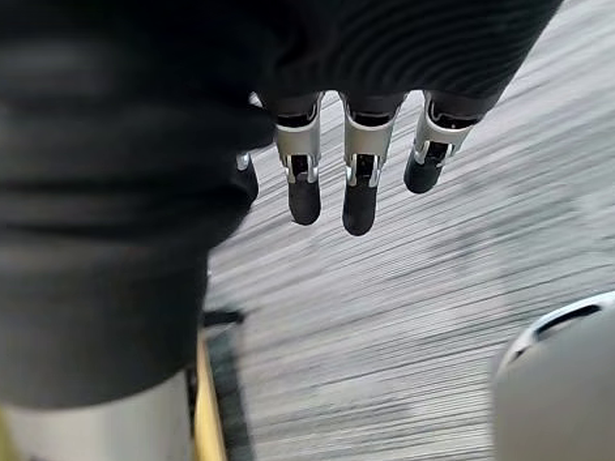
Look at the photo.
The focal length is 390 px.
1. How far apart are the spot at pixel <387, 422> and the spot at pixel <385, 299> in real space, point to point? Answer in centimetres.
That's roughly 17.5 cm.
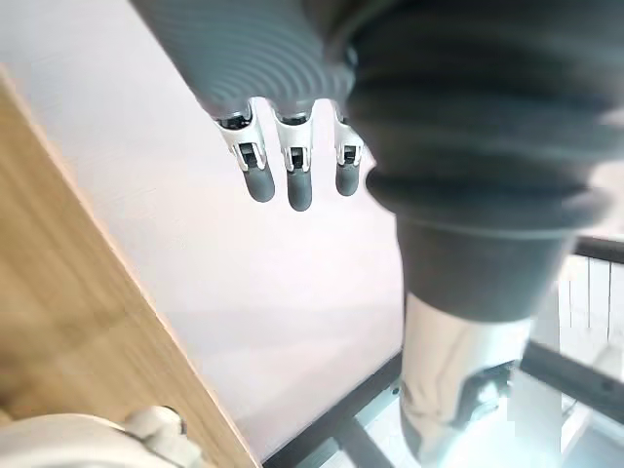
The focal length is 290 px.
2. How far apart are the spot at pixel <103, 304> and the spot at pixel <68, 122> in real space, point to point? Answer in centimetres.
That's roughly 9.9 cm.
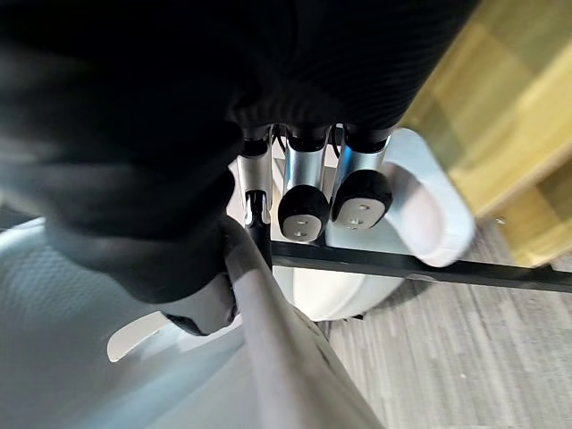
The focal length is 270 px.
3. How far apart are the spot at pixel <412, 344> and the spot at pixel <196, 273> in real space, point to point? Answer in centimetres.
That's roughly 108.1 cm.
